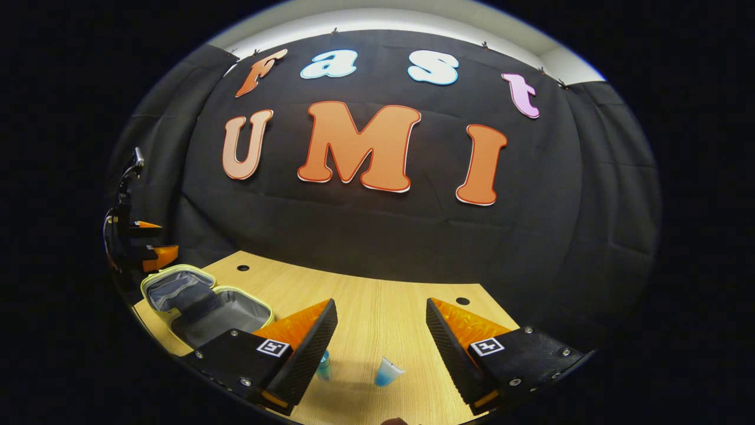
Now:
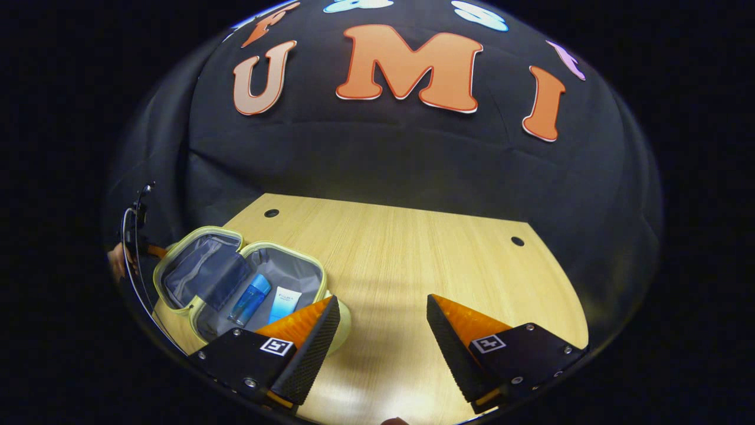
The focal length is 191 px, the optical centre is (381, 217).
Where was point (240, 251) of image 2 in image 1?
[213, 289]
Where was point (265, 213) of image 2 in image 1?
[238, 267]
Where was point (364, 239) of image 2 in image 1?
[314, 299]
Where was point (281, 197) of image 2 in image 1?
[253, 256]
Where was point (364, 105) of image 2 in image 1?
[318, 187]
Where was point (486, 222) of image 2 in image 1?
[432, 286]
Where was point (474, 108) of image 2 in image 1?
[407, 187]
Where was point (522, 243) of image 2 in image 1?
[468, 302]
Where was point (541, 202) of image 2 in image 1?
[488, 262]
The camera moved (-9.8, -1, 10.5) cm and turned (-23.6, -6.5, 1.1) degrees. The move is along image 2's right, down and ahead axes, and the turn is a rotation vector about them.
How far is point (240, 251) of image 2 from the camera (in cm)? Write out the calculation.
Match in image 1: (213, 289)
Lens distortion: too large to triangulate
Depth by eye ≈ 33.0 cm
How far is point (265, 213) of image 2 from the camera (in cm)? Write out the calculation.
Match in image 1: (238, 267)
Lens distortion: too large to triangulate
Depth by eye ≈ 58.4 cm
